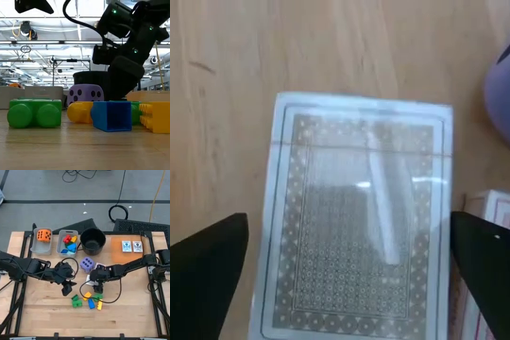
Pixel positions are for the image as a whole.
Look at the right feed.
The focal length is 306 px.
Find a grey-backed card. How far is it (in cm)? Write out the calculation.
Position in the image: (356, 212)
Edges: (263, 215), (449, 220)
Size in pixels = √((449 - 263)² + (220 - 215)²) = 186 px
Real size ≈ 6.2 cm
Depth = focal length · real size / size in pixels = 306 · 6.2 / 186 = 10.2 cm
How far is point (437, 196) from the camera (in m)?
0.10
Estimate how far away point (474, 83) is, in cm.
13.0
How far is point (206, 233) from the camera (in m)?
0.09
